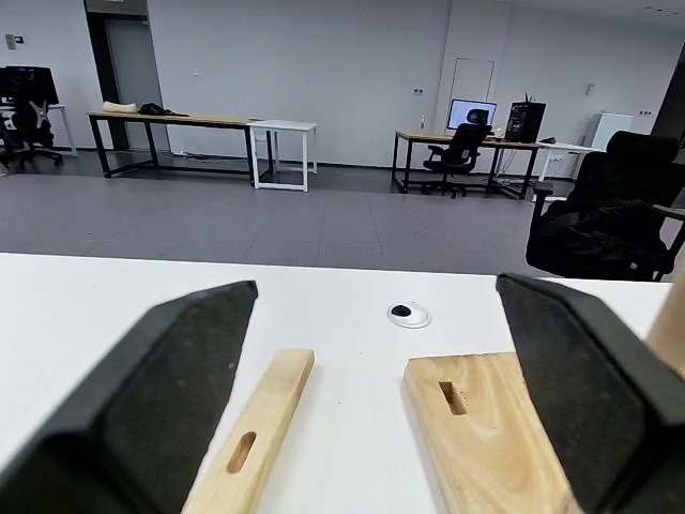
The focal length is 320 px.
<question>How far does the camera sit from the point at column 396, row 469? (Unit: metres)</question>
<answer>0.258 metres.</answer>
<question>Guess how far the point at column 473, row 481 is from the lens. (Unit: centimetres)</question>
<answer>The camera is 22.6 centimetres from the point at column 473, row 481.</answer>
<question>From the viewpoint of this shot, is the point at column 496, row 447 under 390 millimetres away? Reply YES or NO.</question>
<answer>YES</answer>
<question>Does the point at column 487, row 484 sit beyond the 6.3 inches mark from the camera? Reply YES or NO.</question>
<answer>YES</answer>
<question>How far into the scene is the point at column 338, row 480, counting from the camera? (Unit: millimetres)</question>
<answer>249 millimetres from the camera.</answer>
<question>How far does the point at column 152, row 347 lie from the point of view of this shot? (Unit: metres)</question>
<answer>Approximately 0.057 metres.</answer>
